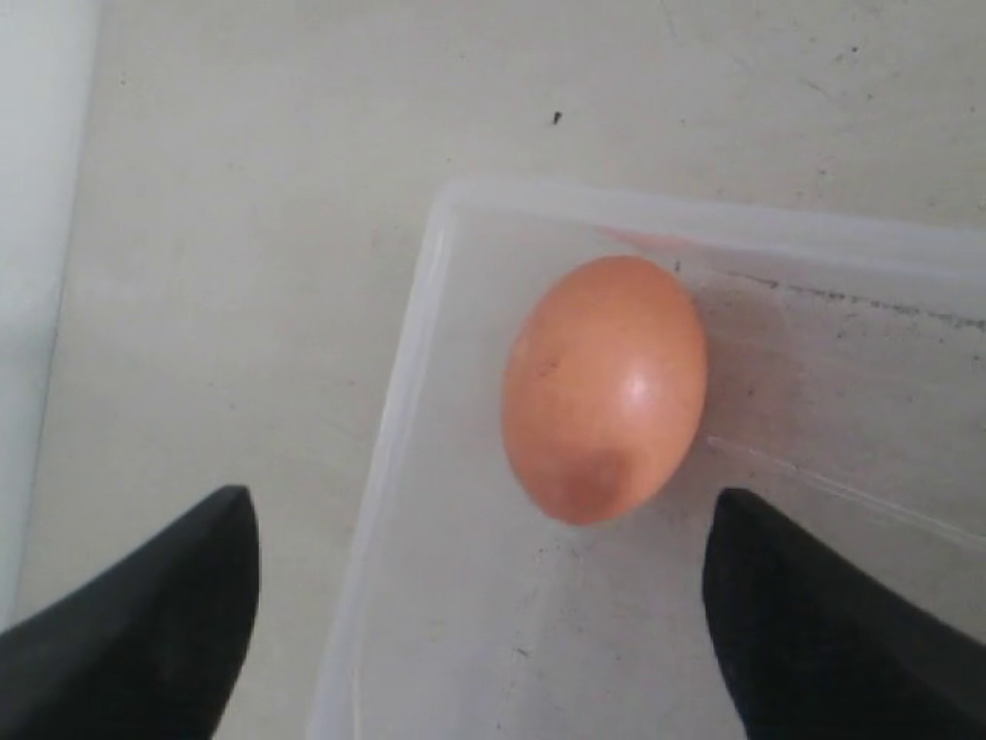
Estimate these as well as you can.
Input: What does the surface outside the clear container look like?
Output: It is a plain, light grey surface with some small dark specks on it.
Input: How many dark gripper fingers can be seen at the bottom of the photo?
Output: Two dark gripper fingers can be seen.
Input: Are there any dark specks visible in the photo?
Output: Yes, there are small dark specks scattered about.
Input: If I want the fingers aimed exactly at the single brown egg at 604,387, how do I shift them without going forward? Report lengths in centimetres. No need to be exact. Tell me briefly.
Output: 2 centimeters right and 1 centimeter up.
